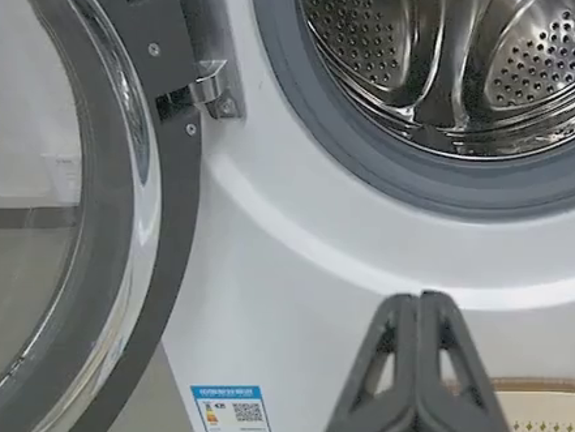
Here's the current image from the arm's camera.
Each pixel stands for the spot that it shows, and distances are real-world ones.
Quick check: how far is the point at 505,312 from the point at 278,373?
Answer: Approx. 22.4 centimetres.
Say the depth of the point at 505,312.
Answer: Approx. 52.0 centimetres.
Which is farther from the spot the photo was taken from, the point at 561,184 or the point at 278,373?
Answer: The point at 278,373.
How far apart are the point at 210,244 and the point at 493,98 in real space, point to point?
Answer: Approx. 43.5 centimetres.
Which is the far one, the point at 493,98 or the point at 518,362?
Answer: The point at 493,98.
